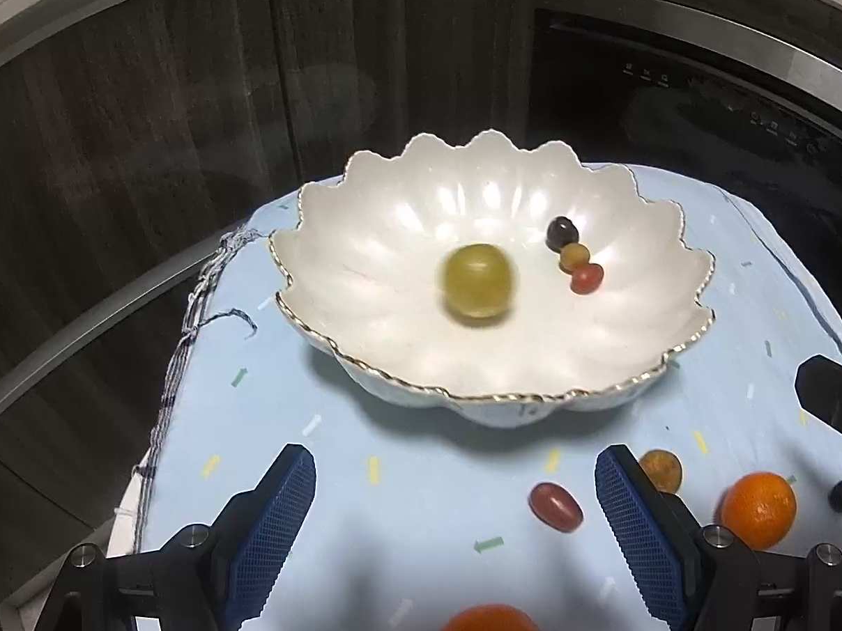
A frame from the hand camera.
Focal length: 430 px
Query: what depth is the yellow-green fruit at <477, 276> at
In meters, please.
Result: Approximately 0.250 meters.
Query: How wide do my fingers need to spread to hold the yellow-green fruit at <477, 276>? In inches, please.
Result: Best guess: 1.7 inches.
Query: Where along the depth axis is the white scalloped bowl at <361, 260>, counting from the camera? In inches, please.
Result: That's 12.2 inches.
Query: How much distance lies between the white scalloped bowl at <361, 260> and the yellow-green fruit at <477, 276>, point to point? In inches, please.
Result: I'd say 4.1 inches.
